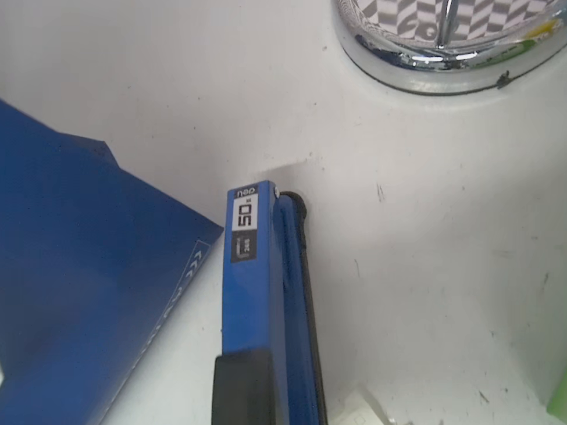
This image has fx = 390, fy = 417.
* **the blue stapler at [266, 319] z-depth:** 6.1 in
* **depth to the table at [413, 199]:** 8.3 in
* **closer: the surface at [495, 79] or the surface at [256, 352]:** The surface at [256, 352]
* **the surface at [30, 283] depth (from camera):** 4.9 in
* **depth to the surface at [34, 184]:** 4.6 in
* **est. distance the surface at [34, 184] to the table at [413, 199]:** 6.8 in
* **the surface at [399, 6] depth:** 9.3 in
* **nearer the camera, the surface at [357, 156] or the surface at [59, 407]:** The surface at [59, 407]
